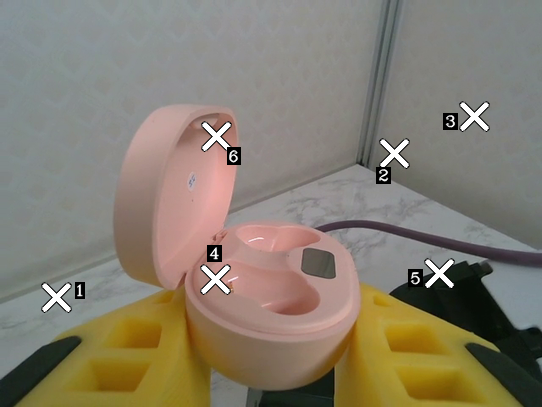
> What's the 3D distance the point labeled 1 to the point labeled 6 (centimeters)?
~56.6 cm
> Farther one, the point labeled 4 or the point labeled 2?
The point labeled 2, by depth.
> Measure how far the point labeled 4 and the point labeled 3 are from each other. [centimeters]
Roughly 82.5 cm.
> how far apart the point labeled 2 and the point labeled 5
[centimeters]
It comes to 77.9 cm.
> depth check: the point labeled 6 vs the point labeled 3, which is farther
The point labeled 3 sits farther back.
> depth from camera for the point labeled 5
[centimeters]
About 20.1 cm.
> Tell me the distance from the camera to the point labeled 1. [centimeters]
Estimated at 52.6 cm.
